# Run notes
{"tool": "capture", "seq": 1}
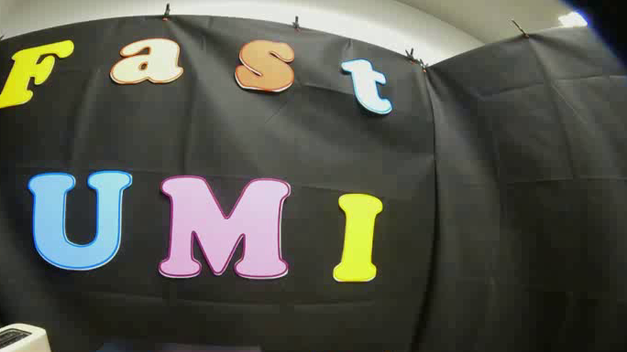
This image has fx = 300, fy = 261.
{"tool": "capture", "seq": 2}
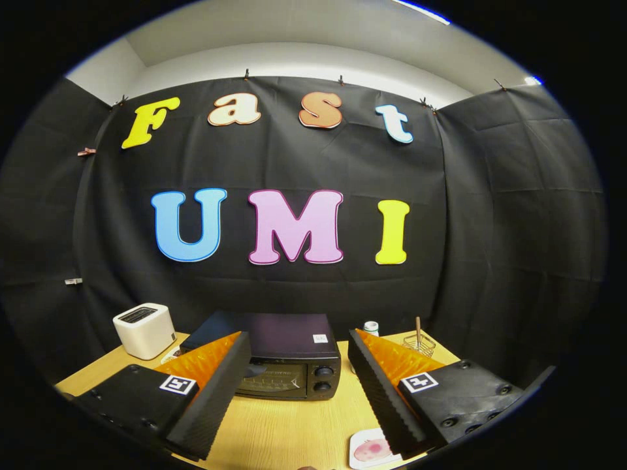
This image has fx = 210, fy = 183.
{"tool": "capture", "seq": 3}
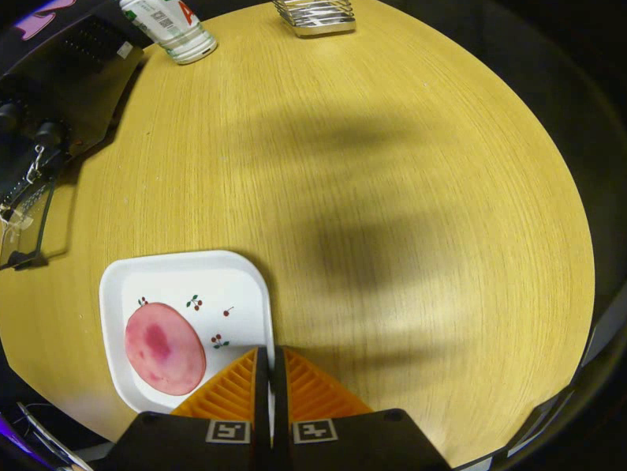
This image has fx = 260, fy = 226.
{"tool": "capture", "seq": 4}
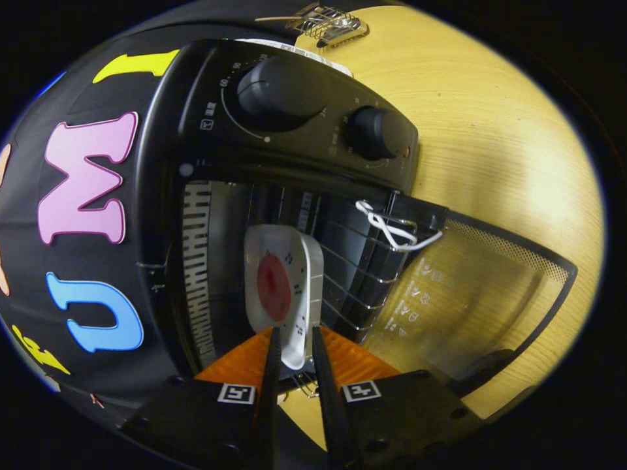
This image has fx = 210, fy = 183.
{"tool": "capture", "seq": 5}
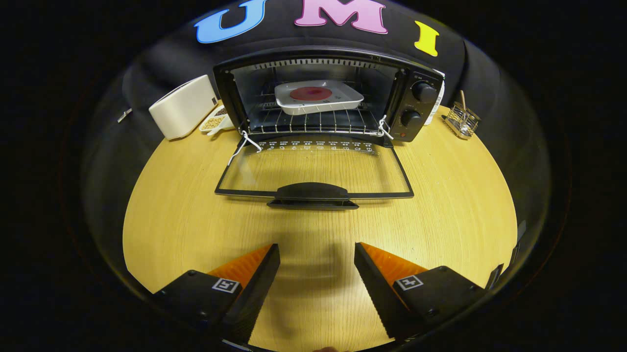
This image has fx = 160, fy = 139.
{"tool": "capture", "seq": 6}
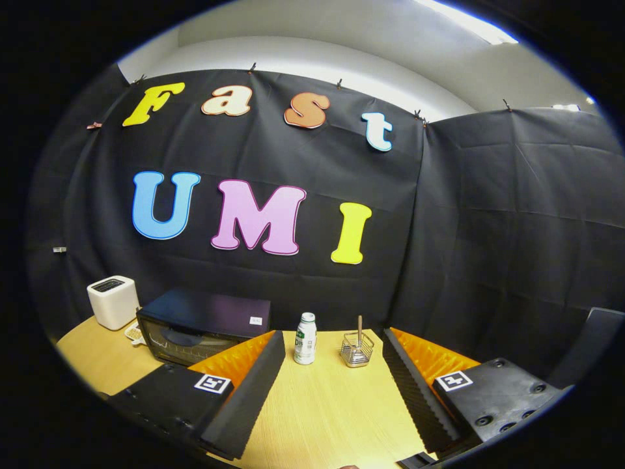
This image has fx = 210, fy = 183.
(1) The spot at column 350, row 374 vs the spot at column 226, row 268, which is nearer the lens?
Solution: the spot at column 350, row 374
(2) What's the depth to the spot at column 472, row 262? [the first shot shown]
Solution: 94.9 cm
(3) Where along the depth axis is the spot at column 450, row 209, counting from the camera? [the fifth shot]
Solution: 21.3 cm
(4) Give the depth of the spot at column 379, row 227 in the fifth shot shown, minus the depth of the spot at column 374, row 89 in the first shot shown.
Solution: -97.8 cm
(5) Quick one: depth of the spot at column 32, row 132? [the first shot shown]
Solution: 63.0 cm
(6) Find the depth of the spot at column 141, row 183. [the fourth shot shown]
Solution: 5.9 cm
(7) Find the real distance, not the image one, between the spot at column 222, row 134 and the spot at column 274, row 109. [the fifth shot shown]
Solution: 14.8 cm
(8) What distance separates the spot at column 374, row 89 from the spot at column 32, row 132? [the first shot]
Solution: 124.9 cm
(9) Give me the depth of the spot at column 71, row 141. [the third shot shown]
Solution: 17.8 cm
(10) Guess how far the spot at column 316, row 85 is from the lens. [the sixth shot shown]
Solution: 91.4 cm
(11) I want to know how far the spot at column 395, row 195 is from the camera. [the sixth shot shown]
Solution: 107.8 cm
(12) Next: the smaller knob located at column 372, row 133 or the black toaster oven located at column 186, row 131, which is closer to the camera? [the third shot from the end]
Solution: the black toaster oven
